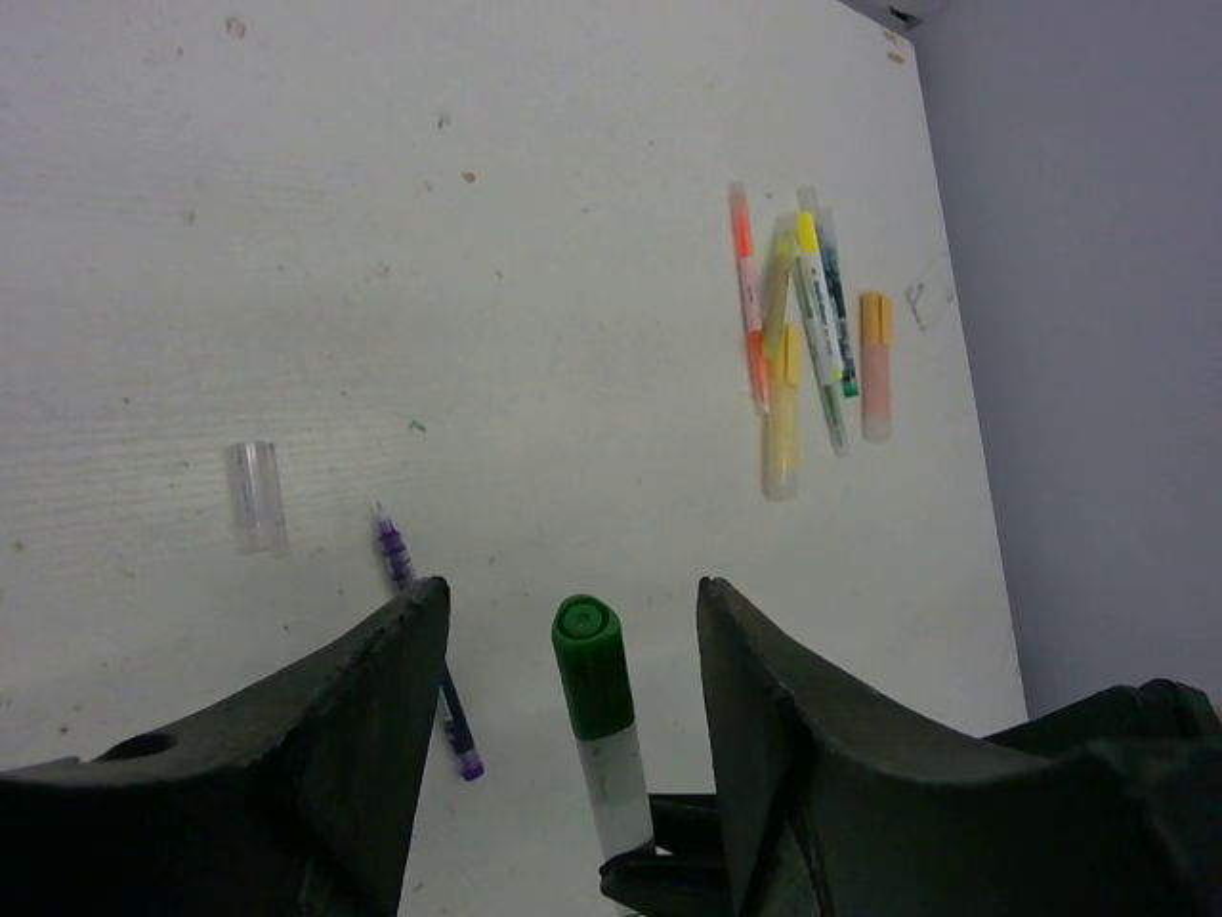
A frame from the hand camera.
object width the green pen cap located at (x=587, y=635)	0.5 inches.
